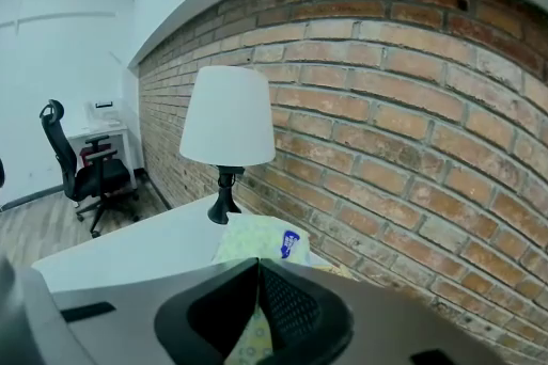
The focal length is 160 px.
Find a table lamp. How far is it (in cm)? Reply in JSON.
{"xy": [228, 133], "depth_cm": 26.1}
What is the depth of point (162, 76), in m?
0.923
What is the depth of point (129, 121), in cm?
163.2
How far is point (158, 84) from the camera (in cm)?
100.9
